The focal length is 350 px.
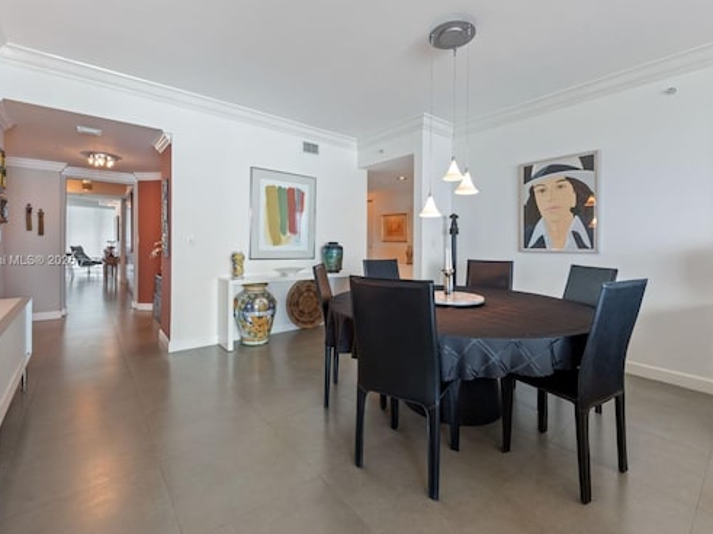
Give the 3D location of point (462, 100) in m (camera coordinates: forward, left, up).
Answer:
(3.67, -1.12, 1.75)

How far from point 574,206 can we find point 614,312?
222 cm

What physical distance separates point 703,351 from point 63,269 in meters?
7.72

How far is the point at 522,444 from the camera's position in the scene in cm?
207

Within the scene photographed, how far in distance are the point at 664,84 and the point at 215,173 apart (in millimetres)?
4274

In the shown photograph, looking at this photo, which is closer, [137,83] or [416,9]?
[416,9]

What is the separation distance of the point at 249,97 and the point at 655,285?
4207 mm

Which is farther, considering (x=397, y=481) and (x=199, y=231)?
(x=199, y=231)

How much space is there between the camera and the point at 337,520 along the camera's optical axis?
1495 mm

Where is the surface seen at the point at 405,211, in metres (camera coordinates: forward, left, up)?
(7.68, -1.09, 1.23)

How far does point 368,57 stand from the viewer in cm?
284

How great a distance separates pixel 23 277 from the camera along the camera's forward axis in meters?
5.05

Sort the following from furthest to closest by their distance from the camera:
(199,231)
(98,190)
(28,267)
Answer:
(98,190)
(28,267)
(199,231)

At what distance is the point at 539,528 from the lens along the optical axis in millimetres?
1453

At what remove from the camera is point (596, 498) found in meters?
1.63

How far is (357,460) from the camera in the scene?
1848mm

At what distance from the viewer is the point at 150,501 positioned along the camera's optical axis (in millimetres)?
1585

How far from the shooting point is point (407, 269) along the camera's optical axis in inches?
299

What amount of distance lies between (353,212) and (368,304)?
12.0ft

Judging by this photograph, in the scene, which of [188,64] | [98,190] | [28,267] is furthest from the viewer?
[98,190]

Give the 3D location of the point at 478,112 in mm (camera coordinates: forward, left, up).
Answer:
(4004, -1400, 1776)

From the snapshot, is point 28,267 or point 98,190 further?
point 98,190

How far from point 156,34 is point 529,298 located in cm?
335
